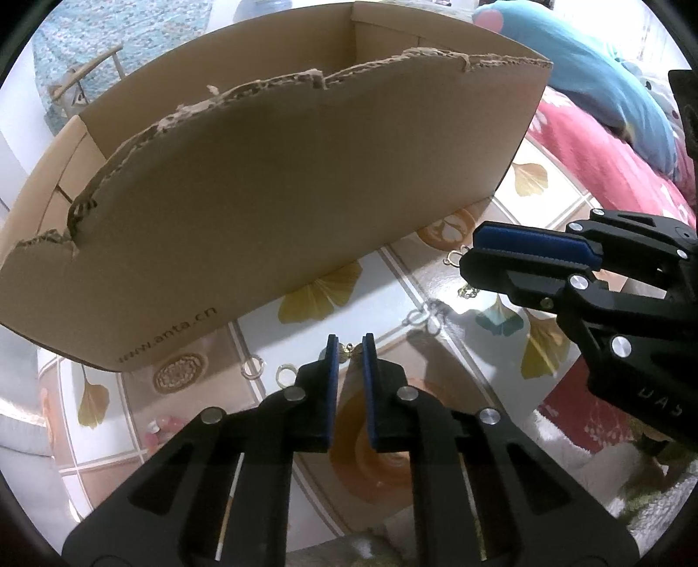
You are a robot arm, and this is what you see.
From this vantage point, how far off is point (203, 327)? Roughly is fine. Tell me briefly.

Measured from the camera, point (203, 327) is 13 centimeters away.

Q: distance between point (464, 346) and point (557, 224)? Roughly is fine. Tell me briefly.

The vector from point (464, 346) to point (557, 224) has a length of 14 centimeters.

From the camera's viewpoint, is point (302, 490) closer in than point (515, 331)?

yep

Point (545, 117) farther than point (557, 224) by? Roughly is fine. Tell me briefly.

From the viewpoint, point (545, 117) is farther than point (557, 224) by approximately 6 centimeters.

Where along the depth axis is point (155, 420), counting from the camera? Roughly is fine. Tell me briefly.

The range from the camera to point (155, 420) is 11 centimeters.

